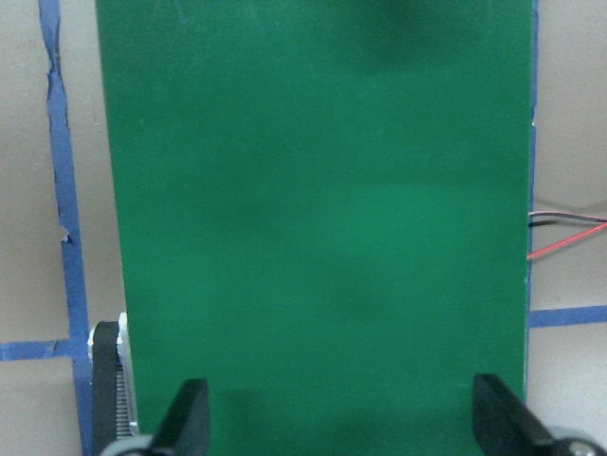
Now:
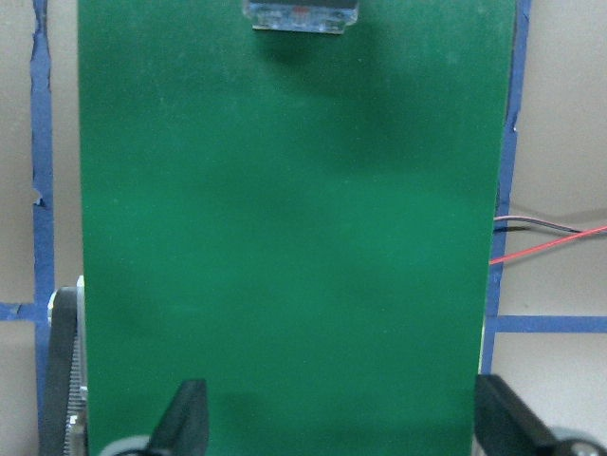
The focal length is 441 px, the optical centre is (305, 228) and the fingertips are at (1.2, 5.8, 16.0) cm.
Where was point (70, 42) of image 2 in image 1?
[84, 78]
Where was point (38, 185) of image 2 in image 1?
[64, 223]
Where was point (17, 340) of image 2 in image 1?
[56, 377]
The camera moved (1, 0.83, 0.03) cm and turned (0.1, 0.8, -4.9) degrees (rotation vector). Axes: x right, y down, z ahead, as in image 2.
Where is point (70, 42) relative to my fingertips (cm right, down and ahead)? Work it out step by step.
Same point in image 1: (84, 78)
Lens distortion: small
Corrected for the turn = (84, 78) rotated by (-0.1, -0.8, 4.9) degrees = (90, 59)
Parallax in x = 90 - 70 = 20 px
Pixels from centre = 90 - 305 = -215 px
Depth = (focal length * move right - pixels from centre * move ahead) / parallax = (441 * 1 - (-215) * 0.03) / 20 = (441 - (-6.45)) / 20 = 447.45 / 20 = 22.4 cm
Right of the camera = (x - centre x) * depth / focal length = (70 - 305) * 22.4 / 441 = -11.9 cm
Down from the camera = (y - centre y) * depth / focal length = (42 - 228) * 22.4 / 441 = -9.4 cm
Offset = (right, down, depth) - fingertips = (-11.9, -9.4, 22.4) - (1.2, 5.8, 16.0) = (-13.1, -15.2, 6.4) cm
Would the fingertips close on that exact spot? no
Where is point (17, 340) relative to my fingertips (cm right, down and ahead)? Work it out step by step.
Same point in image 1: (56, 377)
Lens distortion: small
Corrected for the turn = (56, 377) rotated by (-0.1, -0.8, 4.9) degrees = (36, 357)
Parallax in x = 36 - 17 = 19 px
Pixels from centre = 36 - 305 = -269 px
Depth = (focal length * move right - pixels from centre * move ahead) / parallax = (441 * 1 - (-269) * 0.03) / 19 = (441 - (-8.07)) / 19 = 449.07 / 19 = 23.6 cm
Right of the camera = (x - centre x) * depth / focal length = (17 - 305) * 23.6 / 441 = -15.4 cm
Down from the camera = (y - centre y) * depth / focal length = (340 - 228) * 23.6 / 441 = 6.0 cm
Offset = (right, down, depth) - fingertips = (-15.4, 6.0, 23.6) - (1.2, 5.8, 16.0) = (-16.6, 0.2, 7.6) cm
Would the fingertips close on that exact spot? no
